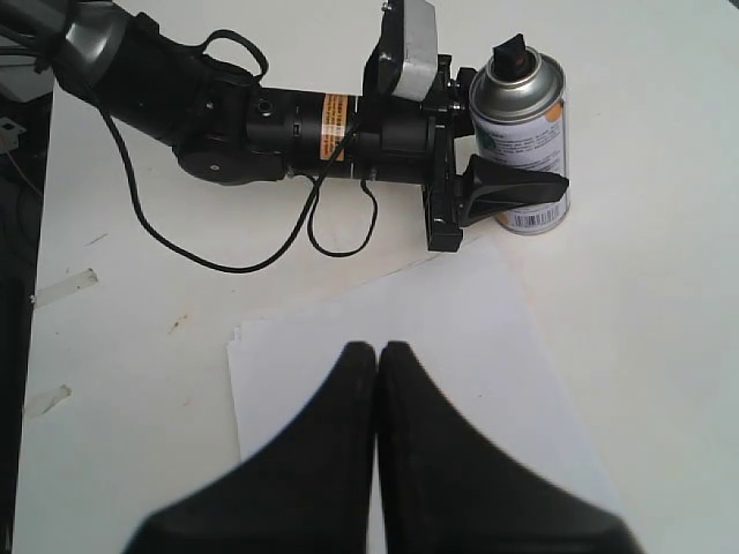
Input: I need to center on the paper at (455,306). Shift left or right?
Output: Right
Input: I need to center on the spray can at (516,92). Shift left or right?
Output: Right
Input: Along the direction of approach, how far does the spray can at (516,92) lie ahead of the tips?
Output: 24.2 centimetres
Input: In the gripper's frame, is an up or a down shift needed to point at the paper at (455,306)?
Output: Down
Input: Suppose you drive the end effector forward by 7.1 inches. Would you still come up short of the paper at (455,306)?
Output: Yes
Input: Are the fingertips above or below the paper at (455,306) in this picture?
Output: Below
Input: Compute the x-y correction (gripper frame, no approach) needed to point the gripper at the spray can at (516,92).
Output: 8.7 centimetres right, then 4.5 centimetres up
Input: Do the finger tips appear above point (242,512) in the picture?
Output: Yes
